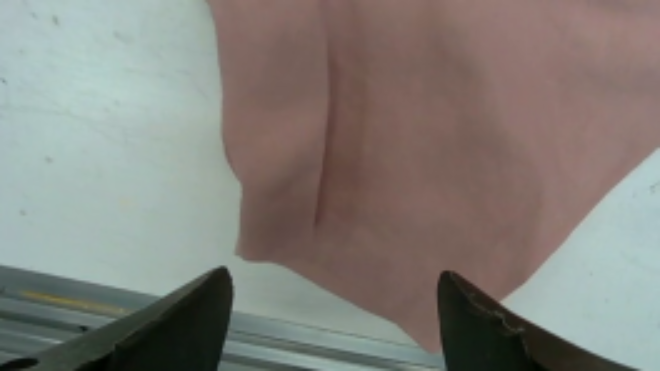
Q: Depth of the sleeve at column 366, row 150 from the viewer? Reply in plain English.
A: Roughly 8.3 inches from the viewpoint.
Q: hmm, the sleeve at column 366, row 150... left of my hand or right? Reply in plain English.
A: It's right for the sleeve at column 366, row 150.
